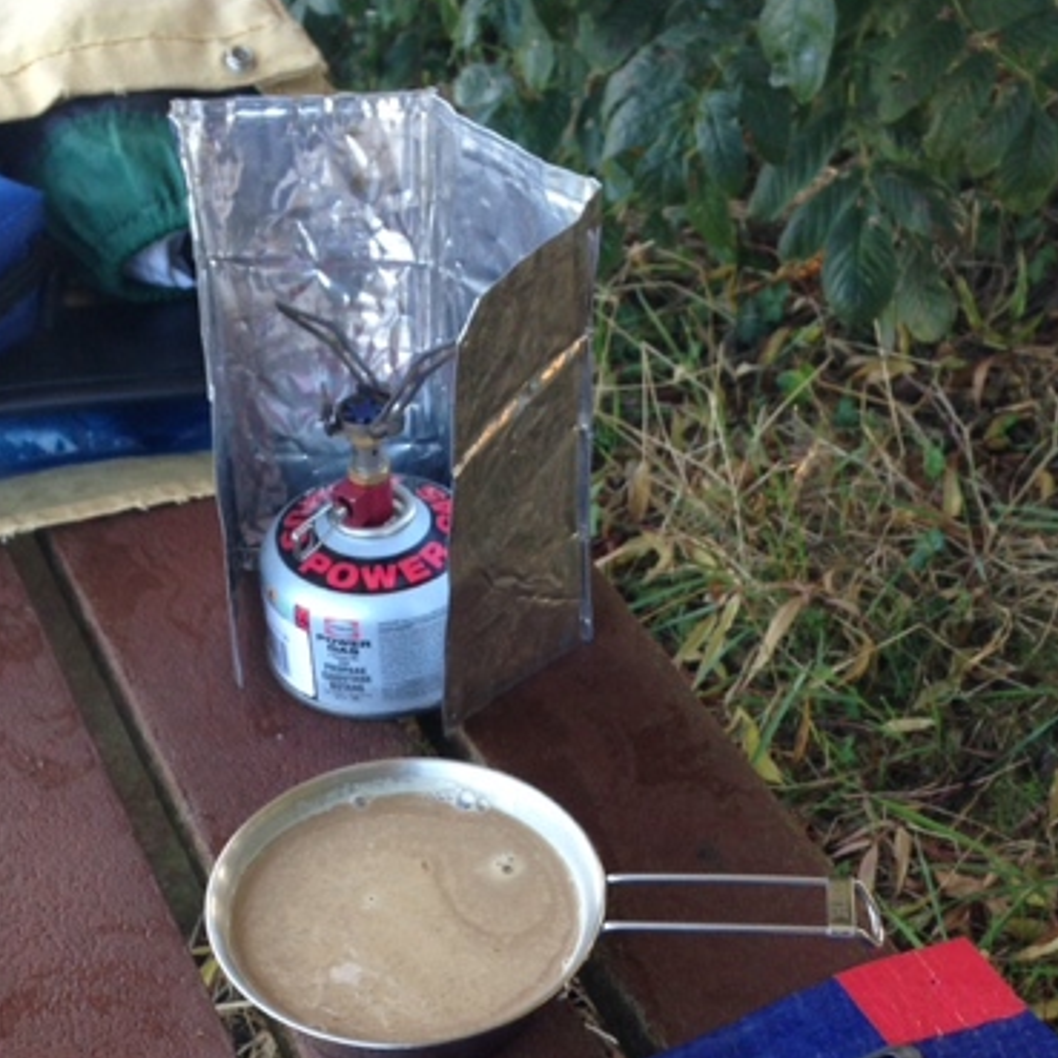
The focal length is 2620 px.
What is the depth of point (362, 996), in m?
0.911
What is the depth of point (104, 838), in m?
1.039
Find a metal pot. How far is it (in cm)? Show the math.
Location: (566, 852)
Edge pixels: (210, 898), (870, 898)
Apparent size = 870 − 210 = 660 px
Physical size ≈ 23.9 cm
Depth = focal length × physical size / apparent size = 2620 × 23.9 / 660 = 94.9 cm
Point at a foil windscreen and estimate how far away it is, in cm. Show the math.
Location: (399, 293)
Edge pixels: (296, 98), (554, 655)
Apparent size = √((554 − 296)² + (655 − 98)²) = 614 px
Physical size ≈ 24.4 cm
Depth = focal length × physical size / apparent size = 2620 × 24.4 / 614 = 104.1 cm
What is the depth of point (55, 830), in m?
1.043
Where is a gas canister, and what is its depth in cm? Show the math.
Location: (362, 557)
Edge pixels: (339, 331), (356, 712)
Apparent size = √((356 − 339)² + (712 − 331)²) = 381 px
Physical size ≈ 15.0 cm
Depth = focal length × physical size / apparent size = 2620 × 15.0 / 381 = 103.1 cm
